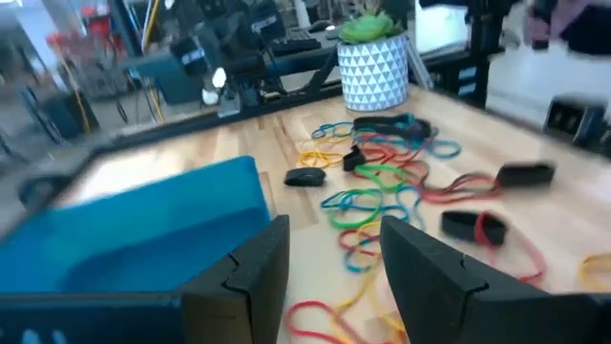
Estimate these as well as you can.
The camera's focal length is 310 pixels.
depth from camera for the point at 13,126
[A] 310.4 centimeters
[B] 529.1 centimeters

A

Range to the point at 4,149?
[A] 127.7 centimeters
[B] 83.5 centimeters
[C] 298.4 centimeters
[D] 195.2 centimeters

C

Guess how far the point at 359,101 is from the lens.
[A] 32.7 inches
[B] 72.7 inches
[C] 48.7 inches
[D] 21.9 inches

D

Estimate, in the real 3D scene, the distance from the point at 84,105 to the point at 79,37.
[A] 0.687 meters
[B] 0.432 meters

A

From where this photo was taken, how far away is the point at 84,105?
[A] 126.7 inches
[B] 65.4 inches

A

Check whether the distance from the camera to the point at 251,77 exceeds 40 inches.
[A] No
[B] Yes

A

